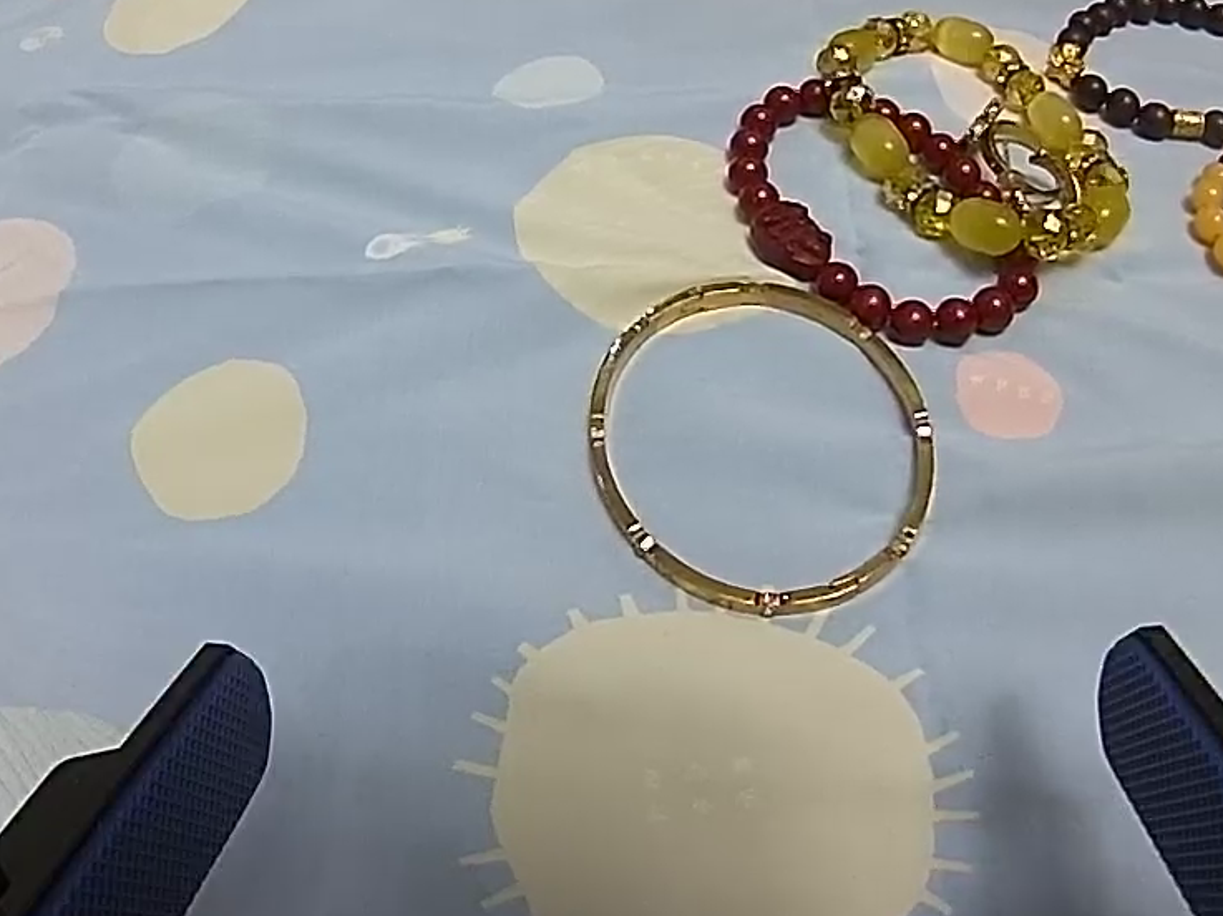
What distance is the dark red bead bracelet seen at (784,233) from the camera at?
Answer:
0.184 metres
